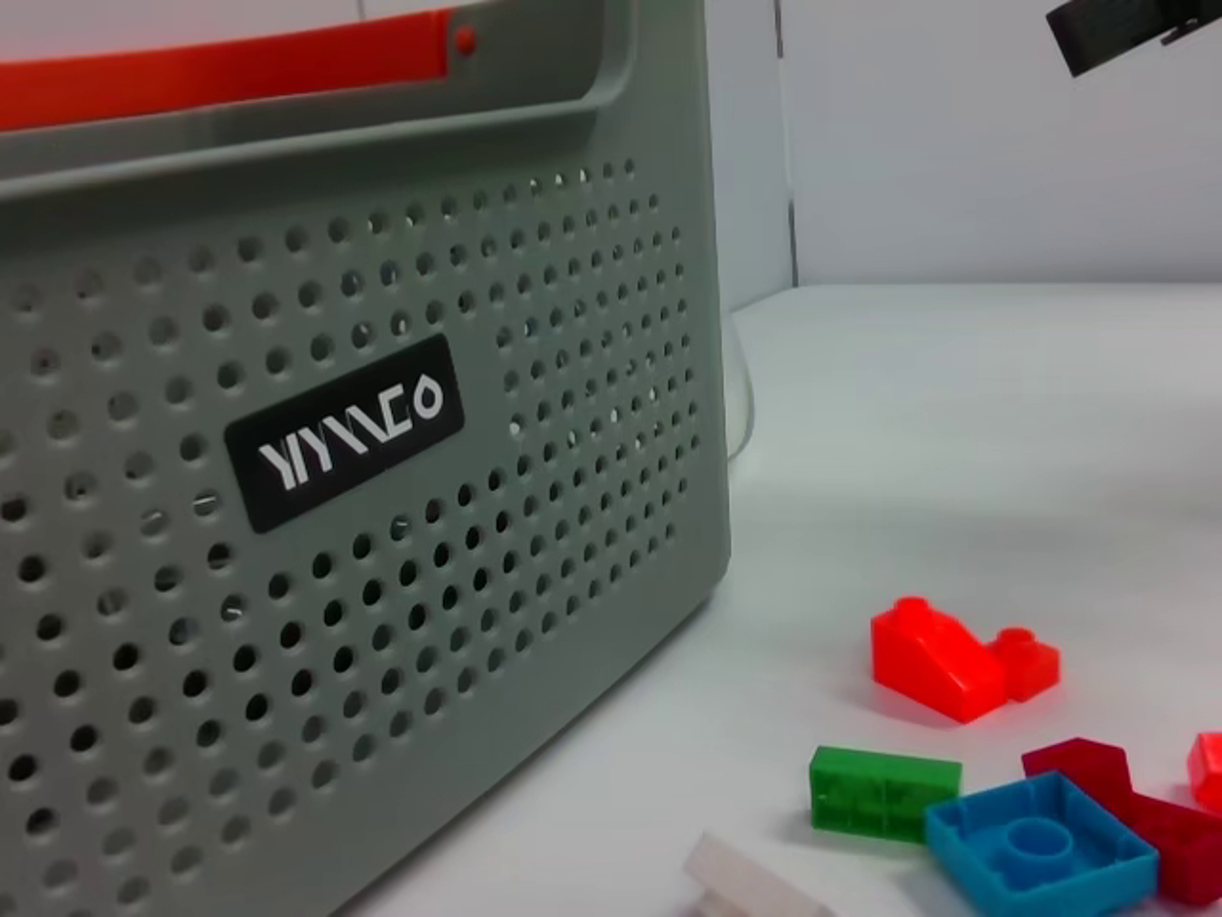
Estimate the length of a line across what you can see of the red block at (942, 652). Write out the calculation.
True size ≈ 2.3 cm
Edges: (919, 702), (958, 621)
Size in the image = √((958 − 919)² + (702 − 621)²) = 90 px
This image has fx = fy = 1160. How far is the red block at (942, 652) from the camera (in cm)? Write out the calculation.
Depth = focal length × true size ÷ size in the image = 1160 × 2.3 ÷ 90 = 29.6 cm
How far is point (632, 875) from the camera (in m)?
0.253
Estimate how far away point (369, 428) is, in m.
0.232
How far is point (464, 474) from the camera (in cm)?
25.6
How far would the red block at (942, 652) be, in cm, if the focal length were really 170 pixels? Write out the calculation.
Depth = focal length × true size ÷ size in the image = 170 × 2.3 ÷ 90 = 4.3 cm
